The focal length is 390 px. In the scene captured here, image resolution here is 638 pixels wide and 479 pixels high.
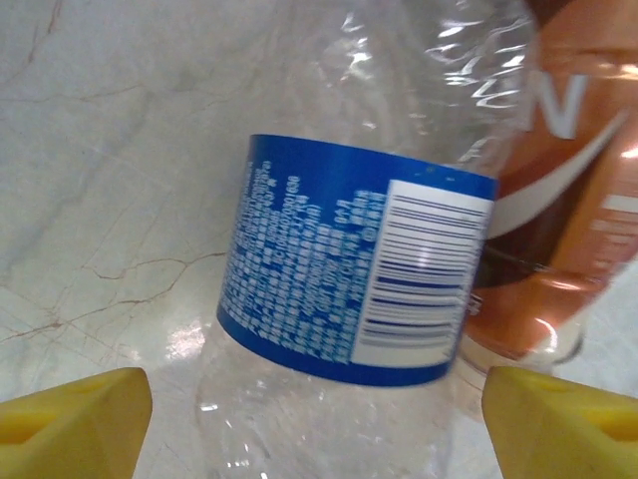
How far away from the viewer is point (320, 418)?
0.139 m

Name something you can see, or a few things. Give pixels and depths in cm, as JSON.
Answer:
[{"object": "blue label", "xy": [349, 270], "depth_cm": 6.5}, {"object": "orange-brown bottle", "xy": [573, 191], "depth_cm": 8.4}]

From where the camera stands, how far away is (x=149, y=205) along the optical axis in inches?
4.28

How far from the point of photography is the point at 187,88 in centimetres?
10.4

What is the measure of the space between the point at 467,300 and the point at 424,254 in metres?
0.018

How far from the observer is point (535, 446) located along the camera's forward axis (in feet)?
0.239

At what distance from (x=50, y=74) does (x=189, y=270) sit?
0.200 ft

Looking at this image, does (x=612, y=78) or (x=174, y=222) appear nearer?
(x=612, y=78)

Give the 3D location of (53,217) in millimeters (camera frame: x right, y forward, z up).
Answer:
(-70, 104, 6)

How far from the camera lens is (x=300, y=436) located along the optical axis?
139 mm

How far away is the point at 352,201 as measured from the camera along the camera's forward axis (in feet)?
0.210

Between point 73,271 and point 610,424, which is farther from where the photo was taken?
point 73,271

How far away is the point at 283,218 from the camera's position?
0.223 feet

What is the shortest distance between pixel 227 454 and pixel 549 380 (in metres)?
0.105

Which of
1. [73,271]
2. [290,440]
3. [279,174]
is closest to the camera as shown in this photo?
[279,174]

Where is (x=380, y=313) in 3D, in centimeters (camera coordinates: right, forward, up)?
(1.2, 6.7, -1.3)

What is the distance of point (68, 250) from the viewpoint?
0.350 feet
